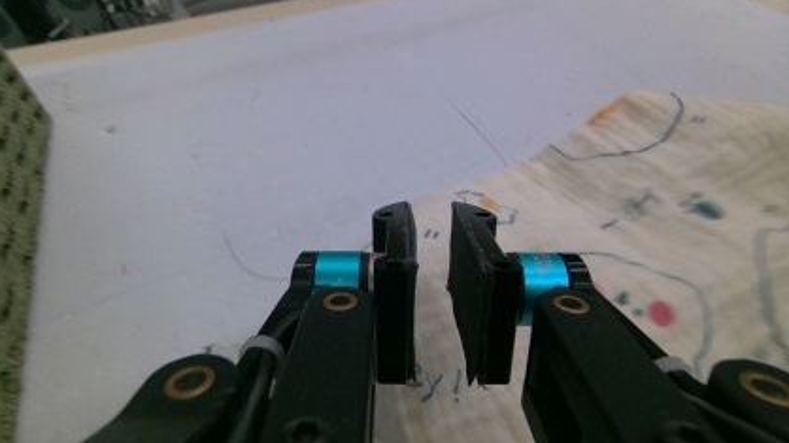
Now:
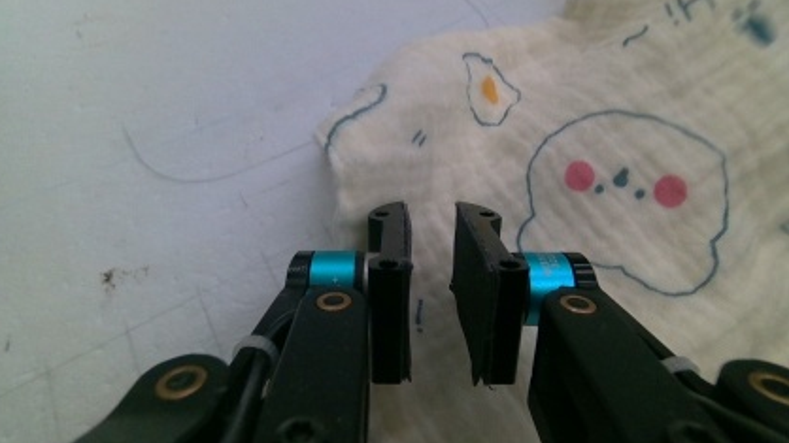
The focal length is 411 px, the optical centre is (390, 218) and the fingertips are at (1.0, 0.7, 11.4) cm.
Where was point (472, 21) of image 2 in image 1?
[494, 161]
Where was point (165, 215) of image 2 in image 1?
[252, 304]
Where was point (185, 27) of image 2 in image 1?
[274, 154]
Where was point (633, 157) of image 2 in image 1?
[629, 284]
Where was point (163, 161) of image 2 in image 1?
[252, 260]
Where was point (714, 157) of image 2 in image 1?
[690, 290]
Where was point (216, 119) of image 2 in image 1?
[293, 230]
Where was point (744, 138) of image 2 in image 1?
[714, 278]
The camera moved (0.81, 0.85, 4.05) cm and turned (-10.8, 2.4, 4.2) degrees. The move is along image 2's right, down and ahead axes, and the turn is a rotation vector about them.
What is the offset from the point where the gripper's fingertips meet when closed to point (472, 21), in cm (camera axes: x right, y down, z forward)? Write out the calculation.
In image 1: (494, 161)
Lens distortion: small
With the camera's turn undone = (494, 161) rotated by (10.8, -2.4, -4.2) degrees = (473, 73)
Parallax in y = 73 − 21 = 52 px
Pixels from centre = 73 − 218 = -145 px
Depth = (focal length × move down − pixels from centre × move ahead) ÷ parallax = (411 × 0.85 − (-145) × 4.05) ÷ 52 = (349.35 − (-587.25)) ÷ 52 = 936.6 ÷ 52 = 18.0 cm
Right of the camera = (x − centre x) × depth ÷ focal length = (472 − 390) × 18.0 ÷ 411 = 3.6 cm
Down from the camera = (y − centre y) × depth ÷ focal length = (21 − 218) × 18.0 ÷ 411 = -8.6 cm
From the fingertips = (right, down, depth) − fingertips = (3.6, -8.6, 18.0) − (1.0, 0.7, 11.4) = (2.6, -9.3, 6.6) cm
Would the fingertips close on that exact spot? no
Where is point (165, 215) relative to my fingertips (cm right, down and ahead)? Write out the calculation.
In image 1: (252, 304)
Lens distortion: small
With the camera's turn undone = (252, 304) rotated by (10.8, -2.4, -4.2) degrees = (240, 236)
Parallax in x = 240 − 165 = 75 px
Pixels from centre = 240 − 390 = -150 px
Depth = (focal length × move right − pixels from centre × move ahead) ÷ parallax = (411 × 0.81 − (-150) × 4.05) ÷ 75 = (332.91 − (-607.5)) ÷ 75 = 940.41 ÷ 75 = 12.5 cm
Right of the camera = (x − centre x) × depth ÷ focal length = (165 − 390) × 12.5 ÷ 411 = -6.8 cm
Down from the camera = (y − centre y) × depth ÷ focal length = (215 − 218) × 12.5 ÷ 411 = -0.1 cm
From the fingertips = (right, down, depth) − fingertips = (-6.8, -0.1, 12.5) − (1.0, 0.7, 11.4) = (-7.8, -0.8, 1.1) cm
Would the fingertips close on that exact spot? no
